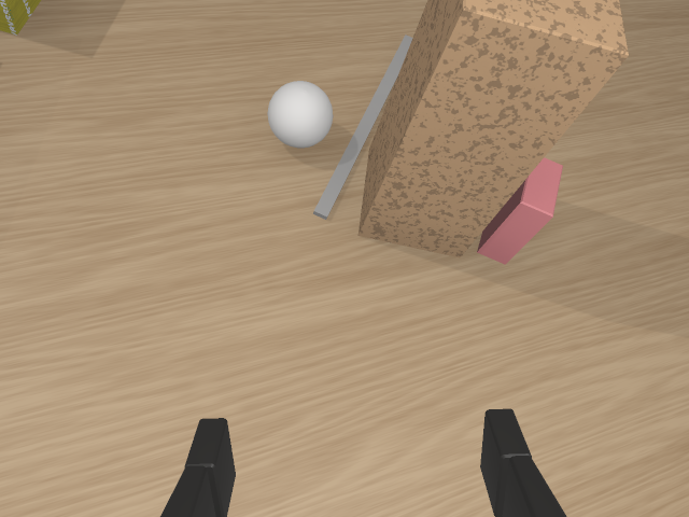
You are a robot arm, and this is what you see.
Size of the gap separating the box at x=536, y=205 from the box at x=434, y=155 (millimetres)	11 millimeters
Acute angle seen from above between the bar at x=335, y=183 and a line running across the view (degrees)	68 deg
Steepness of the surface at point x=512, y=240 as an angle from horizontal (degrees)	90 deg
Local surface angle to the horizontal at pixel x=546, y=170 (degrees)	0 deg
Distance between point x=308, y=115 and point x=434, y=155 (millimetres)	95 millimeters
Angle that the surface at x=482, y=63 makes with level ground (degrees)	90 deg
